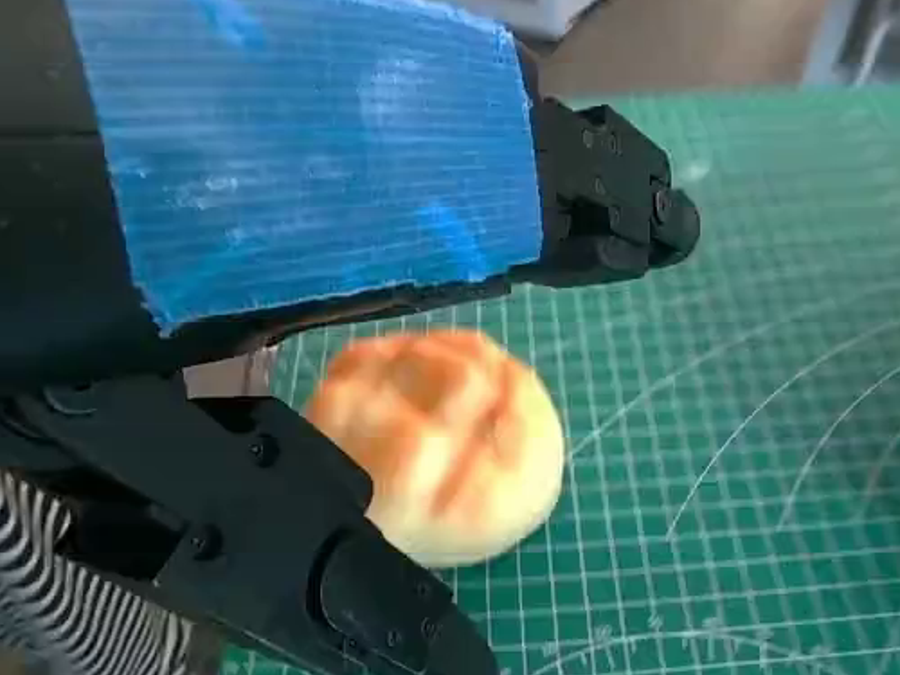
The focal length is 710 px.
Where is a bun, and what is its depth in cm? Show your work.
Pixel: (440, 441)
Endpoints: (385, 335), (513, 544)
Apparent size = sqrt((513 - 385)^2 + (544 - 335)^2) = 245 px
Real size: about 7.3 cm
Distance = focal length * real size / apparent size = 710 * 7.3 / 245 = 21.2 cm
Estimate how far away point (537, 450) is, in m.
0.209
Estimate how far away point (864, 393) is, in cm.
25.8
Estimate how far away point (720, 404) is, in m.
0.258
